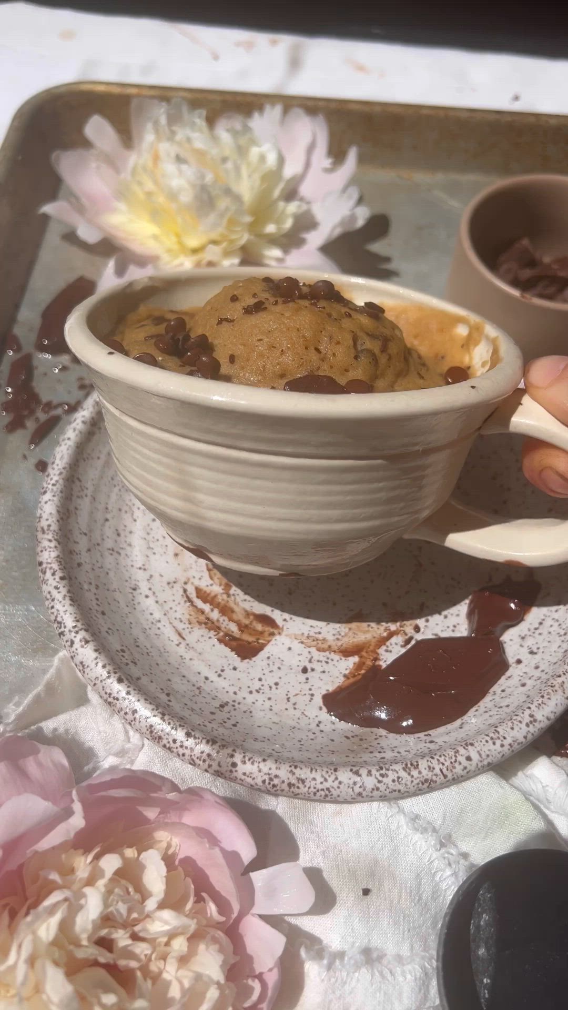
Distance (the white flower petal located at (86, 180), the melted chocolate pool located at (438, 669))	24.7 cm
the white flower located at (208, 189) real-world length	12.5 cm
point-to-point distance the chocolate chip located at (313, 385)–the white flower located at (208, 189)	15.4 cm
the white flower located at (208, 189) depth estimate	33.2 cm
